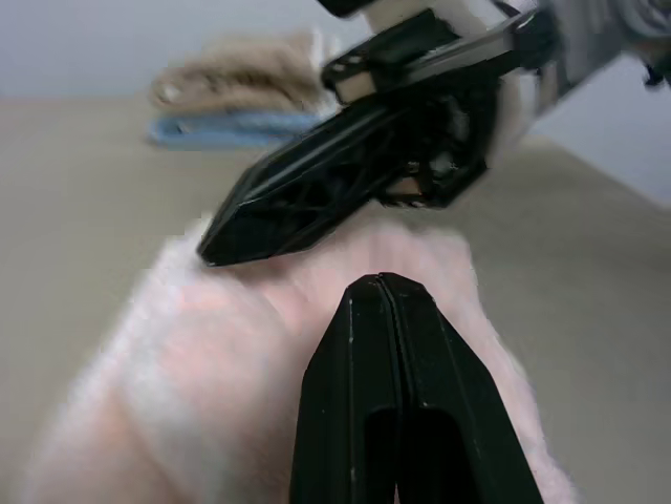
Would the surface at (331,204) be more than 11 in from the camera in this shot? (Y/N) N
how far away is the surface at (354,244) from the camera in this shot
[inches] Close to 5.8 in.
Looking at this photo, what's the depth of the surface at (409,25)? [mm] Estimated at 126 mm.
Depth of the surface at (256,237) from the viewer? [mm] 117 mm or so.
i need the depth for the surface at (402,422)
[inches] Maybe 2.3 in.
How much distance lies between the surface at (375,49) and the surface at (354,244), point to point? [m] Just about 0.063 m.
